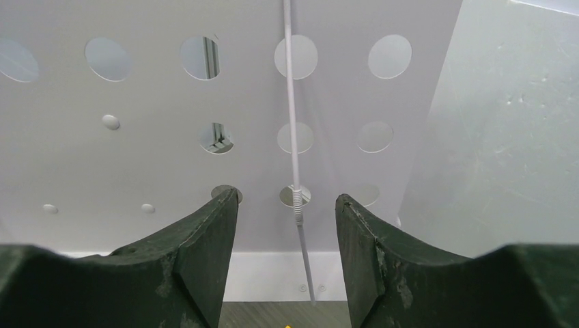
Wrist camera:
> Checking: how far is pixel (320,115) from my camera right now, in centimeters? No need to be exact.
Looks like 15 cm.
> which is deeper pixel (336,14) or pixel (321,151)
Farther: pixel (321,151)
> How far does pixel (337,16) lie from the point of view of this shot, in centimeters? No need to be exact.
Somewhere near 12 cm.
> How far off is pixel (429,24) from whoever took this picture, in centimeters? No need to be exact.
Roughly 12 cm.
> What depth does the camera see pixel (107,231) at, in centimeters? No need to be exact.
The camera is 20 cm from pixel (107,231).
